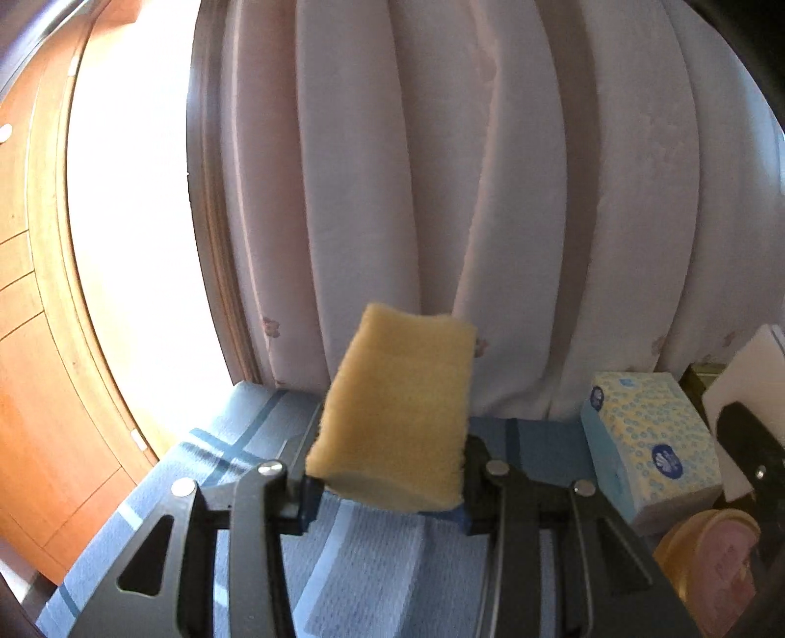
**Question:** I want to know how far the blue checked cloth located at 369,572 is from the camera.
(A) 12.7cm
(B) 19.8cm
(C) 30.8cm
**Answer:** (A)

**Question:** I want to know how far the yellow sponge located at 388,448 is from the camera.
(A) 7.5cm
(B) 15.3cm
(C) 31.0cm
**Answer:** (A)

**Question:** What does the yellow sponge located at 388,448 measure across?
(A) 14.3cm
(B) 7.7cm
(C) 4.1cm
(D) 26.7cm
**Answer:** (C)

